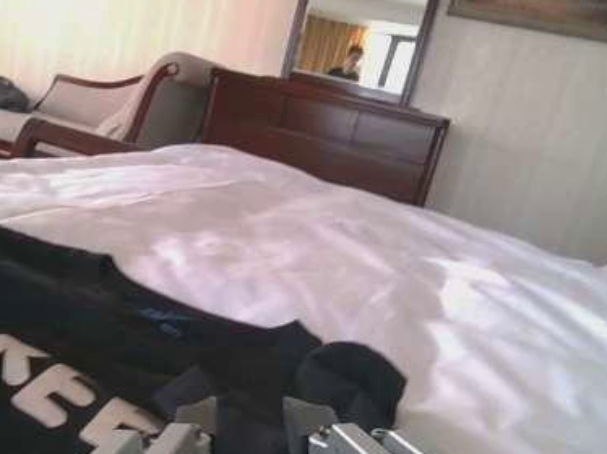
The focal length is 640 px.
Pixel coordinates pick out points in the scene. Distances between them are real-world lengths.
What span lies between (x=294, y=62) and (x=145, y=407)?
3329 millimetres

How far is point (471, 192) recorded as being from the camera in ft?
11.306

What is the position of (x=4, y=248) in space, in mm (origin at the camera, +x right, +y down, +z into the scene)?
(-242, 17, 490)

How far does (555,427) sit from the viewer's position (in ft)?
1.474

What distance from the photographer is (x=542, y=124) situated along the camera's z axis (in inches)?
131.34

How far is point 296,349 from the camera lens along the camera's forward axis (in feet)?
1.584

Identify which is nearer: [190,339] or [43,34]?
[190,339]

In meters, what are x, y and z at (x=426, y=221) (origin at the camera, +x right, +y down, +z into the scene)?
(0.233, -0.009, 1.272)

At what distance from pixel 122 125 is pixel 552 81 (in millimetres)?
2103

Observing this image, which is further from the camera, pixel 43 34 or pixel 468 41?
pixel 43 34

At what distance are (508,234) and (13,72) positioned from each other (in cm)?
312.4

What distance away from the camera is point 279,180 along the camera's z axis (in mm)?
1359

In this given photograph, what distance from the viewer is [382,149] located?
3049mm

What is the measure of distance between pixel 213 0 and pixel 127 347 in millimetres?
3514

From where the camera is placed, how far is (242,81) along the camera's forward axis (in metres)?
3.163

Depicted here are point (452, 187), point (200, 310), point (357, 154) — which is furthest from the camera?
point (452, 187)

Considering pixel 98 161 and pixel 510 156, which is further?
pixel 510 156

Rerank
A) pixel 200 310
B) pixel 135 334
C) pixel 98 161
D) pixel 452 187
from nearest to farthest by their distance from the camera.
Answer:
pixel 135 334 < pixel 200 310 < pixel 98 161 < pixel 452 187

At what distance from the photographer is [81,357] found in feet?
1.212

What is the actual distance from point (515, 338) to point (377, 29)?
3017 mm

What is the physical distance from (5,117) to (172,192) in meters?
2.820

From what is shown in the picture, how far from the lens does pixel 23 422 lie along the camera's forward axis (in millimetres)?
288

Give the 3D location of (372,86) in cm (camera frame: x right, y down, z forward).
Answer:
(35.0, -72.9, 345.3)
